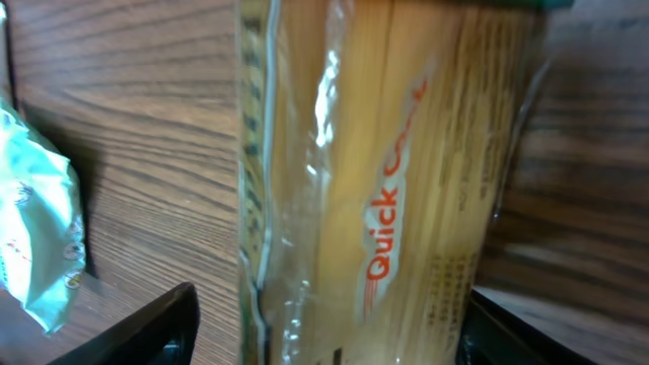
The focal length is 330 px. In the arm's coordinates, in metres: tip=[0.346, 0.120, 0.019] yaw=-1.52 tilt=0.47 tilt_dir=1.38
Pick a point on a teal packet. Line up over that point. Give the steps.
Teal packet: pixel (42, 218)
Going straight down, the gripper lands at: (356, 255)
Error right in the image ~ -0.175 m
Error up in the image ~ -0.014 m (measured in the arm's xy plane; from this camera angle, the point appears above the landing spot)
Image right, in the arm's axes = (cos(yaw), sin(yaw)) = (cos(-1.52), sin(-1.52)) = (0.051, -0.999)
Image up, in the arm's axes = (-sin(yaw), cos(yaw)) = (0.999, 0.051)
Move = error right * image right + error up * image up = -0.175 * (0.051, -0.999) + (-0.014) * (0.999, 0.051) = (-0.023, 0.174) m
New position = tip + move = (0.346, 0.120) + (-0.023, 0.174) = (0.323, 0.294) m
Distance to move = sqrt((-0.023)**2 + 0.174**2) = 0.176 m
Lined up to begin with (within 0.02 m)? 0.176 >= 0.02, so no
